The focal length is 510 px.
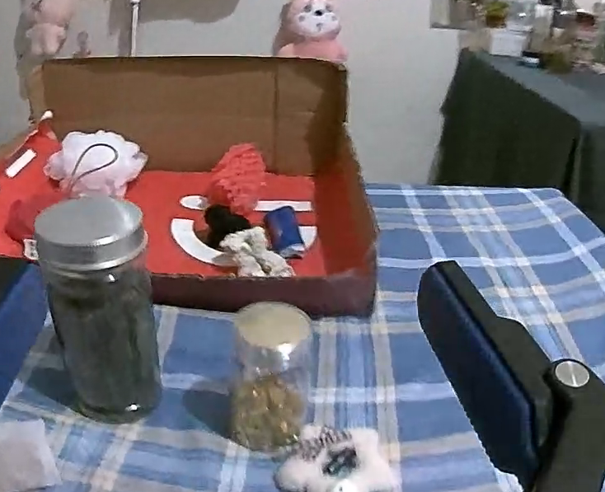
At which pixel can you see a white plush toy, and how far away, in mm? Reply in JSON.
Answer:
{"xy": [336, 466], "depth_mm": 256}

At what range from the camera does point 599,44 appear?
114.6 cm

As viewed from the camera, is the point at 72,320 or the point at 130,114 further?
the point at 130,114

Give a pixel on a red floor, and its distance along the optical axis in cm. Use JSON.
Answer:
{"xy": [162, 186], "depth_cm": 55.1}

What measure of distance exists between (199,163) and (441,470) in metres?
0.442

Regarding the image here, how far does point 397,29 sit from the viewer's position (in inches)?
50.95

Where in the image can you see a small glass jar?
(270, 374)

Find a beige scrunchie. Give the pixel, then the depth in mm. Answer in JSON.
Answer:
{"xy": [254, 252], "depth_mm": 410}

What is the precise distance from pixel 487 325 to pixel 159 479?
22.1 cm

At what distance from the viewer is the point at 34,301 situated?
101 millimetres

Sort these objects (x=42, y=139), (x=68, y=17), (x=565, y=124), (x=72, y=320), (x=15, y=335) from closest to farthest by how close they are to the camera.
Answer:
1. (x=15, y=335)
2. (x=72, y=320)
3. (x=42, y=139)
4. (x=565, y=124)
5. (x=68, y=17)

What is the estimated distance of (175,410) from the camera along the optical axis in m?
0.294

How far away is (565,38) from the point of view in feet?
3.592

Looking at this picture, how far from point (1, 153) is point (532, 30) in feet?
4.220

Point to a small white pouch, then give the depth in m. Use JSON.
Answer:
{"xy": [11, 457], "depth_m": 0.230}

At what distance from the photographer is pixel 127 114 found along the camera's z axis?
55.0cm

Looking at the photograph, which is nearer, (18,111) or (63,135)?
(63,135)

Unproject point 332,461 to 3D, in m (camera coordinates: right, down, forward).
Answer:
(0.019, 0.118, 0.259)

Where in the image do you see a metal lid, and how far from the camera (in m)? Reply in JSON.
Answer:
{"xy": [91, 231], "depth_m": 0.228}

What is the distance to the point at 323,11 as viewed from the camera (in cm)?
119.2

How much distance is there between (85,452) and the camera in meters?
0.256

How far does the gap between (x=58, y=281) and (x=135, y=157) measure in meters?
0.330

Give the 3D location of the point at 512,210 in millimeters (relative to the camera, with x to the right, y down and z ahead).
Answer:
(236, -29, 539)
